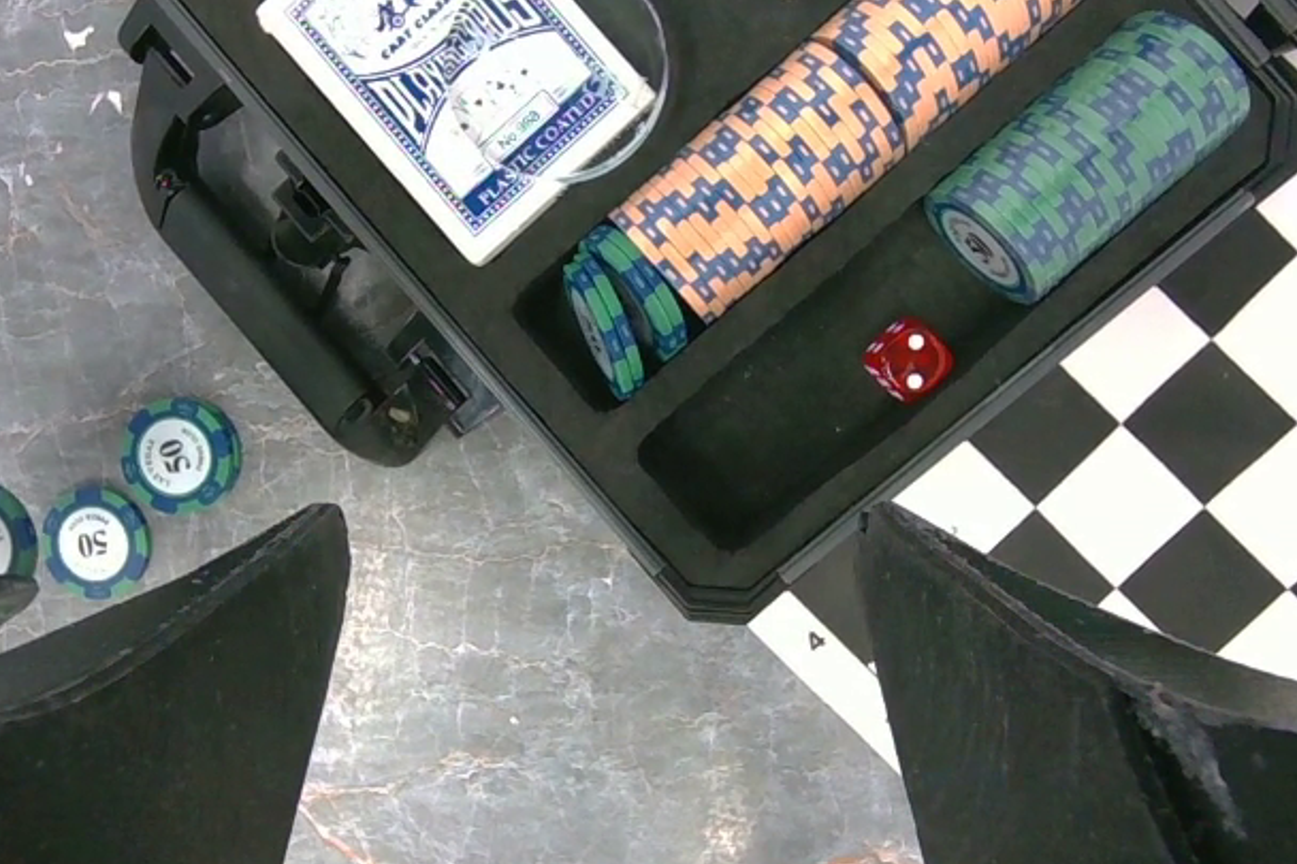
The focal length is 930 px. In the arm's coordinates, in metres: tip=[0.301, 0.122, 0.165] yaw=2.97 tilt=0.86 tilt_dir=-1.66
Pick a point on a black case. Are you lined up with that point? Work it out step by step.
Black case: at (737, 466)
Spot straight below the gripper: (640, 468)
Offset right in the image ≈ 0.028 m
Offset up in the image ≈ -0.001 m
Image right, in the arm's axes = (cos(yaw), sin(yaw)) = (cos(2.97), sin(2.97)) = (-0.985, 0.171)
Image up, in the arm's axes = (-sin(yaw), cos(yaw)) = (-0.171, -0.985)
Move = offset right × image right + offset up × image up = 0.028 × (-0.985, 0.171) + (-0.001) × (-0.171, -0.985) = (-0.027, 0.006) m
Goal = tip + move = (0.301, 0.122) + (-0.027, 0.006) = (0.274, 0.128) m
Distance to move = √((-0.027)² + 0.006²) = 0.028 m
Lined up (within 0.02 m)? 0.028 ≥ 0.02, so no
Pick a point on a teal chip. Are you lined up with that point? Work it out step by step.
Teal chip: at (184, 446)
Spot straight below the gripper: (640, 468)
Offset right in the image ≈ -0.158 m
Offset up in the image ≈ 0.001 m
Image right, in the arm's axes = (cos(yaw), sin(yaw)) = (cos(2.97), sin(2.97)) = (-0.985, 0.171)
Image up, in the arm's axes = (-sin(yaw), cos(yaw)) = (-0.171, -0.985)
Move = offset right × image right + offset up × image up = -0.158 × (-0.985, 0.171) + 0.001 × (-0.171, -0.985) = (0.155, -0.028) m
Goal = tip + move = (0.301, 0.122) + (0.155, -0.028) = (0.456, 0.094) m
Distance to move = √(0.155² + (-0.028)²) = 0.158 m
Lined up (within 0.02 m)? 0.158 ≥ 0.02, so no
